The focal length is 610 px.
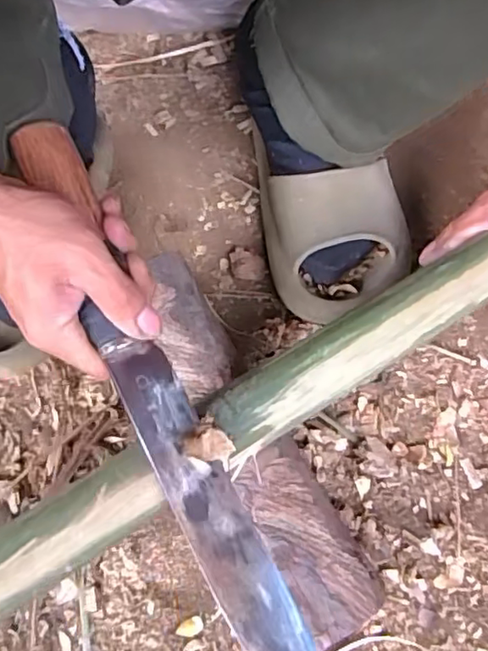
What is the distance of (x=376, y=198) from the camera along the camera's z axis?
0.468 metres

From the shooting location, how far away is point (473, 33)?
28.6cm

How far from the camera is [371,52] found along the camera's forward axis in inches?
13.39

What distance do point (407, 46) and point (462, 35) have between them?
33mm

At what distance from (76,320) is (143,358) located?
0.043 m

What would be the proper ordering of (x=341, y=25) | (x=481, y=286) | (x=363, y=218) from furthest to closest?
(x=363, y=218)
(x=481, y=286)
(x=341, y=25)

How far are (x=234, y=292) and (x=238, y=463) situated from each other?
0.172m

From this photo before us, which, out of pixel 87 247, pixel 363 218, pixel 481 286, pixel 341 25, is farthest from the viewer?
pixel 363 218

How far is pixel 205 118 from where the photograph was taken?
56.0cm

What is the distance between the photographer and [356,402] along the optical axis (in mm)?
448

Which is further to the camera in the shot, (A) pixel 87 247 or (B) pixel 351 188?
(B) pixel 351 188

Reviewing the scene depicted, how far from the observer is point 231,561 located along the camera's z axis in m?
0.326

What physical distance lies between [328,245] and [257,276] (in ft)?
0.214

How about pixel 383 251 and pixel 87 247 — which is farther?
pixel 383 251

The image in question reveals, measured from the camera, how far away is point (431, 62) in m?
0.311

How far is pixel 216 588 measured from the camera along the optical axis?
0.320m

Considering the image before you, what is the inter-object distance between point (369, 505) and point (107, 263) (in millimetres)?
249

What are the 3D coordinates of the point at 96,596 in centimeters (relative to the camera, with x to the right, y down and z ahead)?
(-9.8, 18.0, 39.2)

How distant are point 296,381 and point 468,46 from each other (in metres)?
0.192

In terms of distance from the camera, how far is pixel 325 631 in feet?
1.133

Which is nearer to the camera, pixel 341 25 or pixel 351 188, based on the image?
pixel 341 25

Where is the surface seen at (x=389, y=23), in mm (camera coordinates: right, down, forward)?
(75, -155, 324)

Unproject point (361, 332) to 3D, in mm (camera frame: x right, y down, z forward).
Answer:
(73, 5, 375)
